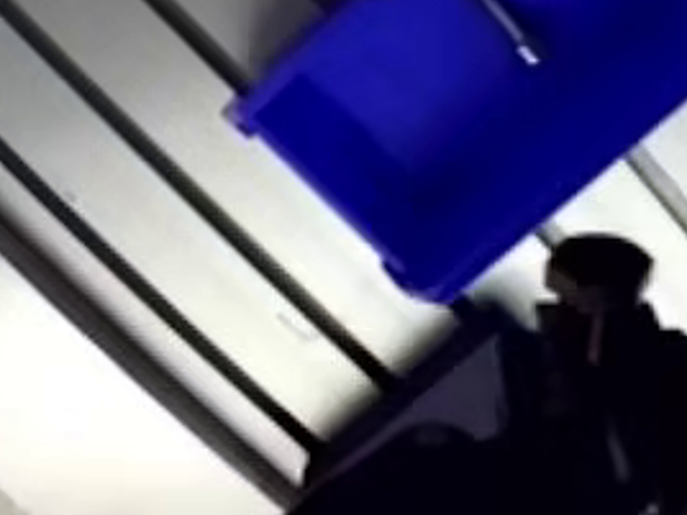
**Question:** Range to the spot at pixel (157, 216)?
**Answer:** I'd estimate 42.3 centimeters.

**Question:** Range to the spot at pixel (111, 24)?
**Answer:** I'd estimate 39.1 centimeters.

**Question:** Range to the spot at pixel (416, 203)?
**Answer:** I'd estimate 39.6 centimeters.

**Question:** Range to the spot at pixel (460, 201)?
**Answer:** I'd estimate 38.6 centimeters.

